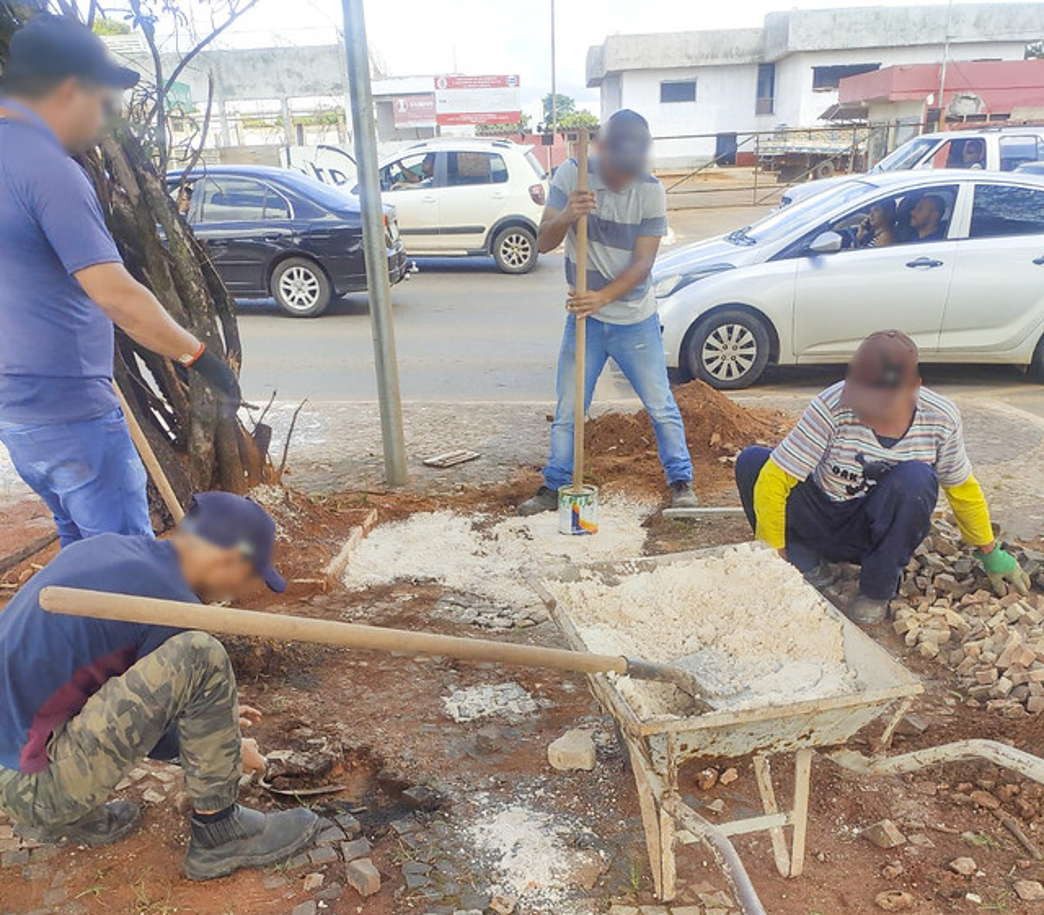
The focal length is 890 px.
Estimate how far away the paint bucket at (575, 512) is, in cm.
481.6
